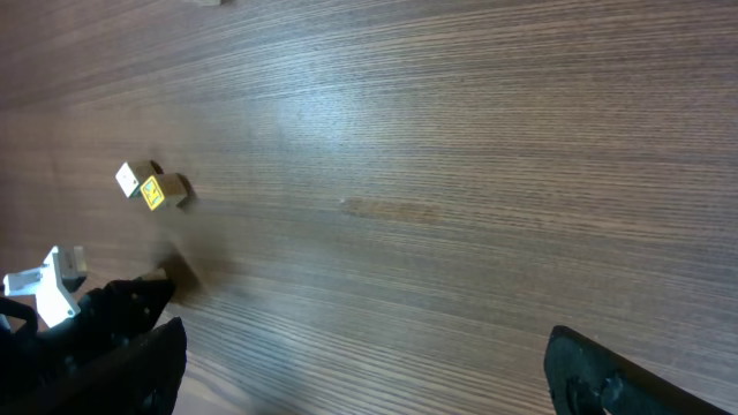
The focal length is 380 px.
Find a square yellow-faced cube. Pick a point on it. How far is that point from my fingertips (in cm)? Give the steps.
Where the fingertips would meet: at (364, 344), depth ≈ 9.5 cm
Square yellow-faced cube: at (163, 188), depth ≈ 39.4 cm
Forward = object depth - fingertip depth = 39.4 - 9.5 = 29.9 cm
Right of the fingertips ≈ -21.4 cm
Down from the fingertips ≈ -5.4 cm
Total distance = sqrt(forward^2 + right^2 + down^2) = sqrt(29.9^2 + (-21.4)^2 + (-5.4)^2) = 37.2 cm
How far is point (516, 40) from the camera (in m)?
0.251
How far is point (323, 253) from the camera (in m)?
0.351
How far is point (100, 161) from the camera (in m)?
0.474
